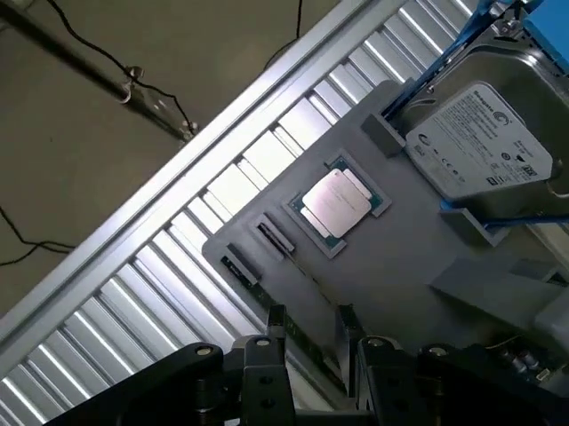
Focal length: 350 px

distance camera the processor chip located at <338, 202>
The distance between the camera and the processor chip located at <338, 202> comes out to 0.263 m.
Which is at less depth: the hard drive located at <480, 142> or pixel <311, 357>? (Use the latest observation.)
Comparing how far the hard drive located at <480, 142> and pixel <311, 357> are from the camera, the nearer is the hard drive located at <480, 142>.
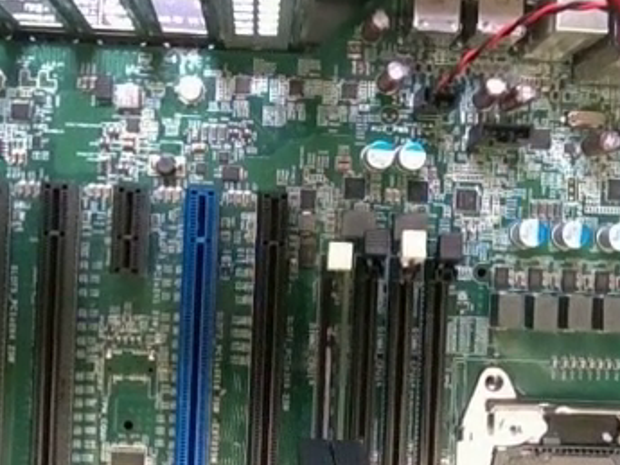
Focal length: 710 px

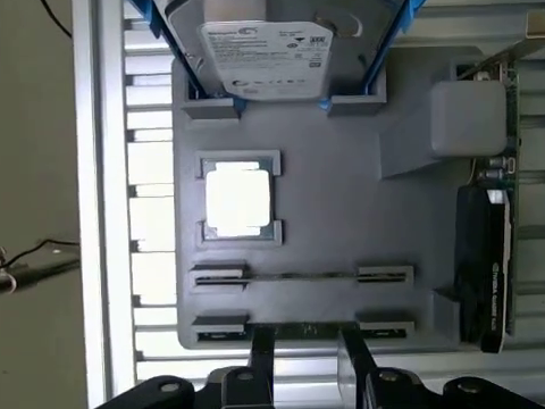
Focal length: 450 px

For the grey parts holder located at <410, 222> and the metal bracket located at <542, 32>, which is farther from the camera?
When the grey parts holder located at <410, 222> and the metal bracket located at <542, 32> are compared by camera distance, the farther is the grey parts holder.
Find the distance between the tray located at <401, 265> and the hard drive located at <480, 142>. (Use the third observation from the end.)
Straight-line distance, the tray located at <401, 265> to the hard drive located at <480, 142>: 0.119 m.
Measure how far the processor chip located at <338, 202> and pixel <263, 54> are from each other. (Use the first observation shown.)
The distance from the processor chip located at <338, 202> to pixel <263, 54> is 0.973 m.
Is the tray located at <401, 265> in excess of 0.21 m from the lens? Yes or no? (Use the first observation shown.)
yes
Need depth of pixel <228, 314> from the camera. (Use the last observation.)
From where the picture was taken, pixel <228, 314> is about 0.310 m away.
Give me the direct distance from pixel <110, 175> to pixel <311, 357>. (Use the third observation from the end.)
The vector from pixel <110, 175> to pixel <311, 357> has a length of 1.037 m.
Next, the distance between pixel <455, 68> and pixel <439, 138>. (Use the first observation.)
As the crow flies, pixel <455, 68> to pixel <439, 138> is 0.057 m.
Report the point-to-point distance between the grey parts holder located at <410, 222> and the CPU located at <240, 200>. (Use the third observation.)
Taking depth into account, the grey parts holder located at <410, 222> and the CPU located at <240, 200> are 0.117 m apart.
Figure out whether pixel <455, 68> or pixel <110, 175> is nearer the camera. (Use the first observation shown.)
Of pixel <110, 175> and pixel <455, 68>, the camera is closer to pixel <455, 68>.
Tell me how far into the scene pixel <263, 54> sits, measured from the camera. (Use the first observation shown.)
From the lens, pixel <263, 54> is about 1.091 m away.
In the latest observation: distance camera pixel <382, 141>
The estimated depth of pixel <382, 141> from the camera is 0.300 m.
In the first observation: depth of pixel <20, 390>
Pixel <20, 390> sits 0.286 m from the camera.
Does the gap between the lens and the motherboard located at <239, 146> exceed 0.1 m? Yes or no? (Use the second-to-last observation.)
yes
